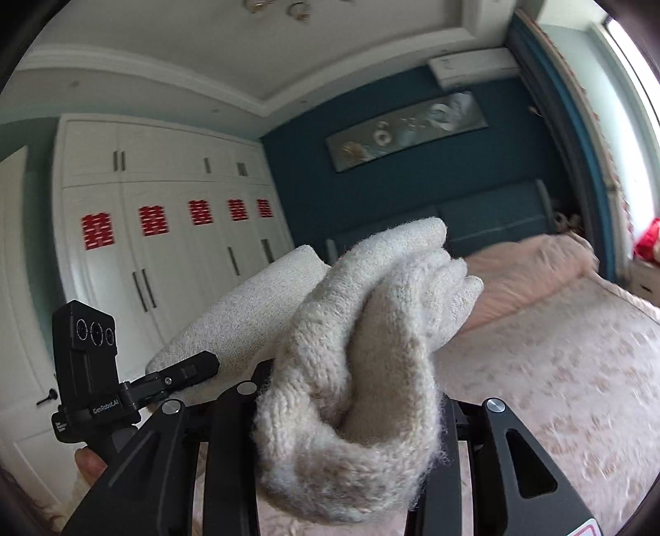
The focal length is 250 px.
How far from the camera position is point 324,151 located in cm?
215.1

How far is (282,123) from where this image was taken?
87.40 inches

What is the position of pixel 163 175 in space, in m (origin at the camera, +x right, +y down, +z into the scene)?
(-1.140, -0.700, 1.360)

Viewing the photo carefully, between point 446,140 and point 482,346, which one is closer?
point 482,346

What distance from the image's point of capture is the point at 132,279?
1079 millimetres

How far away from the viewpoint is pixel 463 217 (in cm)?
173.7

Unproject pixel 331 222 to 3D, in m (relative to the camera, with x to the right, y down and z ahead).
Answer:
(-0.009, -0.496, 2.253)

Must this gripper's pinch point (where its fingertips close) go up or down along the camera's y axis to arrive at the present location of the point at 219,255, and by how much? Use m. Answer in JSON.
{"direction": "up", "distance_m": 0.199}

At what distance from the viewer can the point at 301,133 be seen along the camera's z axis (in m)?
2.193

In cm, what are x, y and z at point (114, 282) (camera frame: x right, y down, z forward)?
(-114.2, 2.4, 97.9)

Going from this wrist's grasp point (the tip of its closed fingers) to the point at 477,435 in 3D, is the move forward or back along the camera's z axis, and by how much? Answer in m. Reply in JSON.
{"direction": "back", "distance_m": 0.066}

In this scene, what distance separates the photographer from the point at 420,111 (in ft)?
5.735

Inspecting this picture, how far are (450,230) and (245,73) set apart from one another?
1.975m

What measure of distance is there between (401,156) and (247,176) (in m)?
1.363

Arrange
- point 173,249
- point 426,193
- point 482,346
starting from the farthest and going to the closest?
point 426,193
point 173,249
point 482,346

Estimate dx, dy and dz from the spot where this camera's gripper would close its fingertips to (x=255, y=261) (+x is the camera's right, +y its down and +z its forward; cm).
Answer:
(-60.8, -16.7, 184.4)

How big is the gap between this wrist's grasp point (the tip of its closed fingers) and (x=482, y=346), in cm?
104.7

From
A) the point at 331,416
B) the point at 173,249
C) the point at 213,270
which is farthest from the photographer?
the point at 213,270

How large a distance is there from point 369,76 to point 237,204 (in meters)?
1.641

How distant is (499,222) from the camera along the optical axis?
160.7cm

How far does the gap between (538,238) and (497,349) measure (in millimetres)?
897

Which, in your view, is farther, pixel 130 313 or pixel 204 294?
pixel 204 294

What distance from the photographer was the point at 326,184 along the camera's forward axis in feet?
7.245

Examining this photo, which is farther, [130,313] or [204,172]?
[204,172]

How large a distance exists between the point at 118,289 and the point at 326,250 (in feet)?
5.605

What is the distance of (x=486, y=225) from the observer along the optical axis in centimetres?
165.6

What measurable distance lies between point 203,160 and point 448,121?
2.026m
